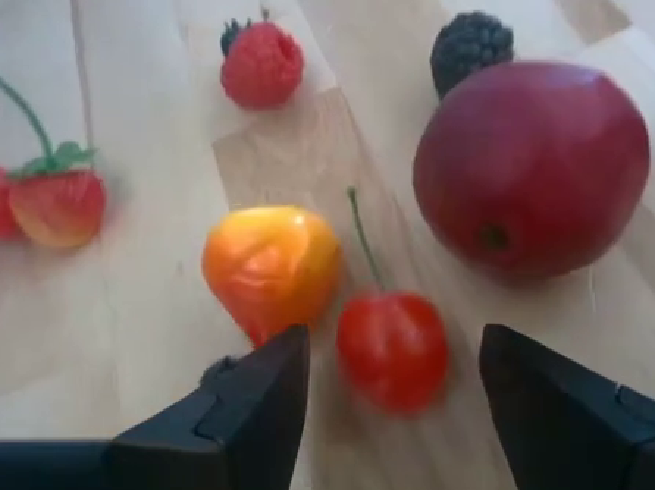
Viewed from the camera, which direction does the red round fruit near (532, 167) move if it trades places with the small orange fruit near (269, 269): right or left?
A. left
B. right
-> A
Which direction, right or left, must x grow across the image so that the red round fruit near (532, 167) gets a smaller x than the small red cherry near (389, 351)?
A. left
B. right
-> A
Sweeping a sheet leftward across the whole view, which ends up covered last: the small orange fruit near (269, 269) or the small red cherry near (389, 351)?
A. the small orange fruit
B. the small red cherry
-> A
